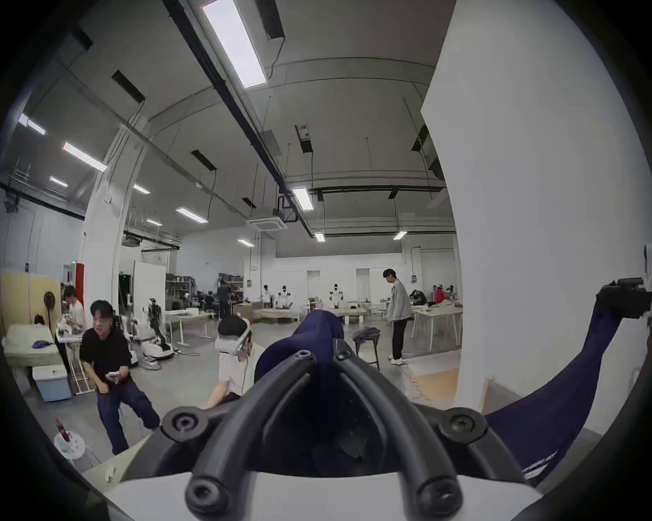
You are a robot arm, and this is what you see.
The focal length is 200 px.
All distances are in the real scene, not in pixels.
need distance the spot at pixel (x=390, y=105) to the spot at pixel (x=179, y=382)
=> The 3D distance between the spot at pixel (x=390, y=105) and the spot at pixel (x=179, y=382) comes to 6.70 m.
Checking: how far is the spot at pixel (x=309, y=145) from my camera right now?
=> The camera's distance to the spot at pixel (x=309, y=145) comes out to 4.98 m.
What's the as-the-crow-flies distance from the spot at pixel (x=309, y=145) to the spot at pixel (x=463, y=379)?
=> Straight-line distance, the spot at pixel (x=309, y=145) to the spot at pixel (x=463, y=379): 5.93 m.
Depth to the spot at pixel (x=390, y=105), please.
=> In this image, the depth of the spot at pixel (x=390, y=105) is roughly 3.46 m.
